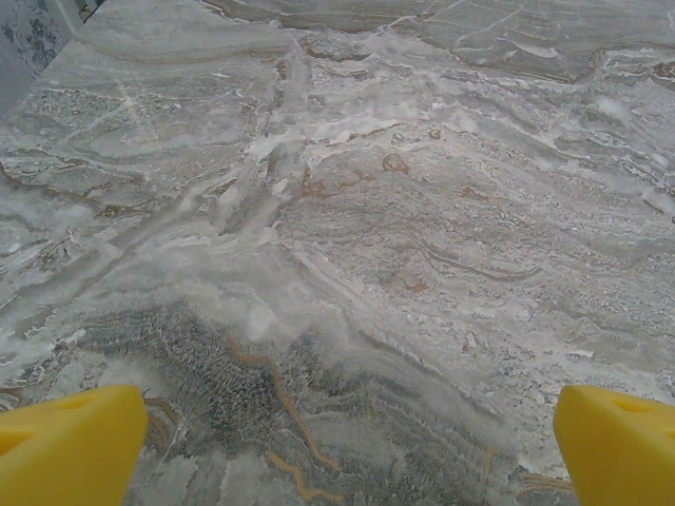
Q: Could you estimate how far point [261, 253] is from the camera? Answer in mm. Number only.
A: 181
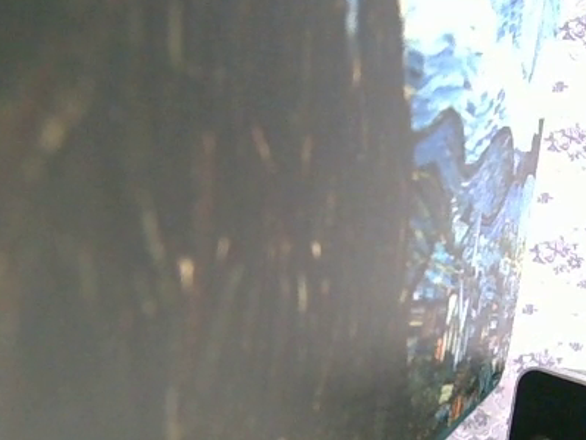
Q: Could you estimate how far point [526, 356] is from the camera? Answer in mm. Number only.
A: 571
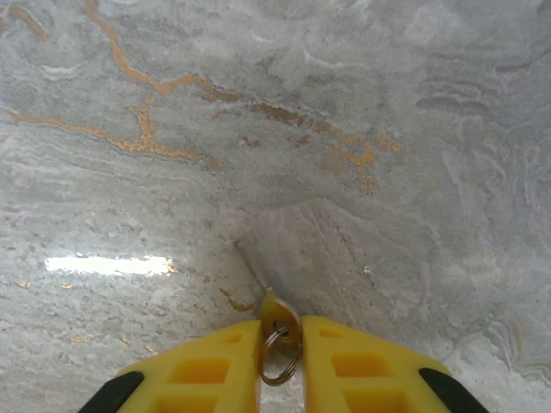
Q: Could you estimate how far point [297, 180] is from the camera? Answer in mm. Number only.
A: 82
